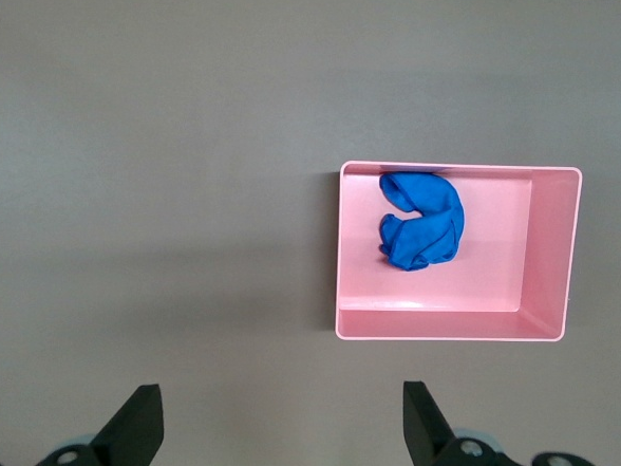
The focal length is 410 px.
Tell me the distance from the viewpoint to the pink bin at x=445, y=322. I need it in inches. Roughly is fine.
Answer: 25 inches
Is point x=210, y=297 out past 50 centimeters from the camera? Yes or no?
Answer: yes
